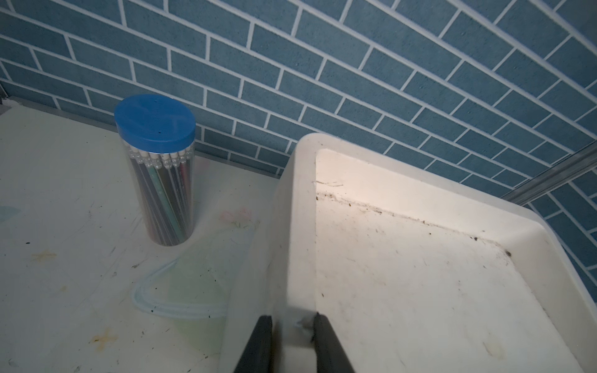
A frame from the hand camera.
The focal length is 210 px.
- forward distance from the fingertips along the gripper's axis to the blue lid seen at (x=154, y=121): 147 millimeters.
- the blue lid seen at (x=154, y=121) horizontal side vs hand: Left.
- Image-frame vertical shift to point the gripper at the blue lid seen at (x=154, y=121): Up.
